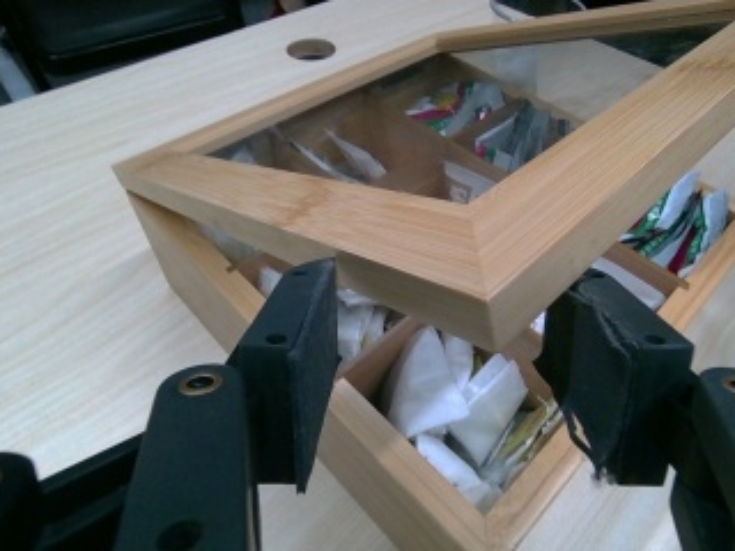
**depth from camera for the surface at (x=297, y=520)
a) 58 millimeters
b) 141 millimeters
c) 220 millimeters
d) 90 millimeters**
c) 220 millimeters

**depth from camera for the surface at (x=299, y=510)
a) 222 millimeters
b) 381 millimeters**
a) 222 millimeters

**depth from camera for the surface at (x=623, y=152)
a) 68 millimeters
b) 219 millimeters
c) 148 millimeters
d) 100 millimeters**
d) 100 millimeters

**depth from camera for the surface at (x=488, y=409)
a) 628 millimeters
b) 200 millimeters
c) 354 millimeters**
b) 200 millimeters

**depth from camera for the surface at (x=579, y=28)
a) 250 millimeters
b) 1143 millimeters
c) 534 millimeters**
a) 250 millimeters

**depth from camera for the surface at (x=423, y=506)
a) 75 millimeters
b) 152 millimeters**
b) 152 millimeters

